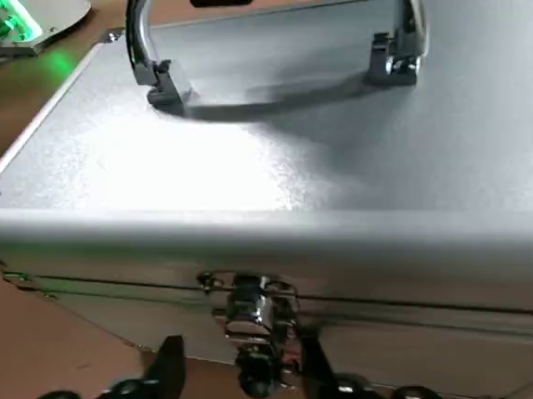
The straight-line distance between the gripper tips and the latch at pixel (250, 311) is 5.3 cm.
